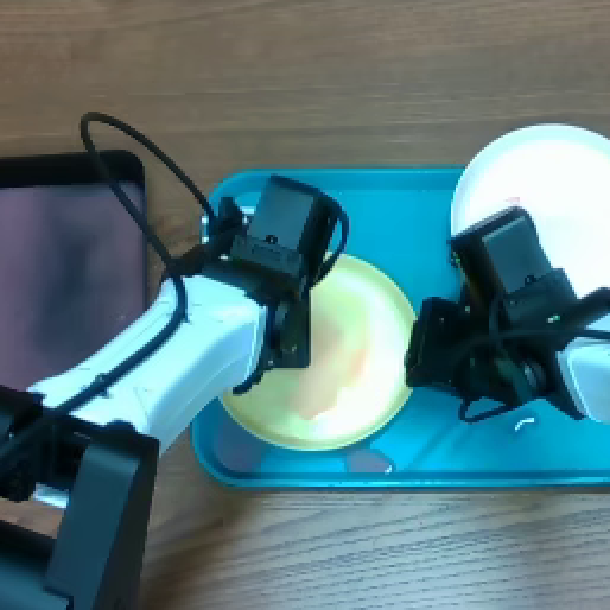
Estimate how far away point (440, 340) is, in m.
0.846
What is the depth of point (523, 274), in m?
0.740
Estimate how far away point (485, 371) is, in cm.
81.4
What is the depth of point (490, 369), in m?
0.806
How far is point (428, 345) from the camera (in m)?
0.841
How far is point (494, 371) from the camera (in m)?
0.804
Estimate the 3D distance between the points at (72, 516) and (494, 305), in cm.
37.9
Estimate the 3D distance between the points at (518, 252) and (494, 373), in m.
0.108
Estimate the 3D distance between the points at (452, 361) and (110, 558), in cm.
42.4
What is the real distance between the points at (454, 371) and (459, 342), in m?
0.025
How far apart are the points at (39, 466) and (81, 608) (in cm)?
7.8
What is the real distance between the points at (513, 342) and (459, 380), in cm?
11.7
